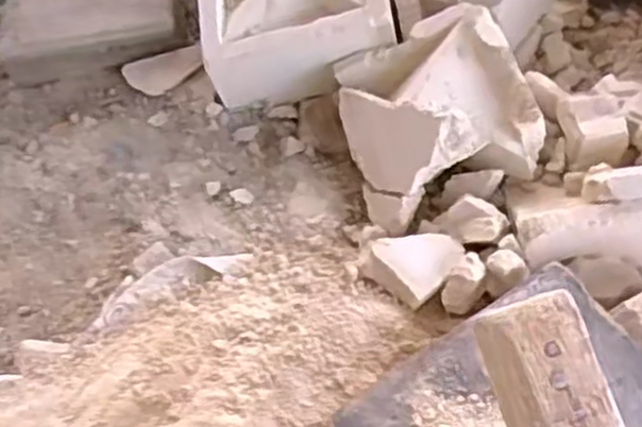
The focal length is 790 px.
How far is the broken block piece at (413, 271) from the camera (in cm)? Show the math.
Endpoints: (370, 243), (438, 290)
Real span ≈ 7.6 cm
Apparent span = √((438 − 370)² + (290 − 243)²) = 83 px
Distance = focal length × real span ÷ apparent span = 790 × 7.6 ÷ 83 = 72.3 cm
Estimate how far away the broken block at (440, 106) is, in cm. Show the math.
Endpoints: (350, 154), (525, 78)
Real span ≈ 18.7 cm
Apparent span = √((525 − 350)² + (154 − 78)²) = 191 px
Distance = focal length × real span ÷ apparent span = 790 × 18.7 ÷ 191 = 77.3 cm
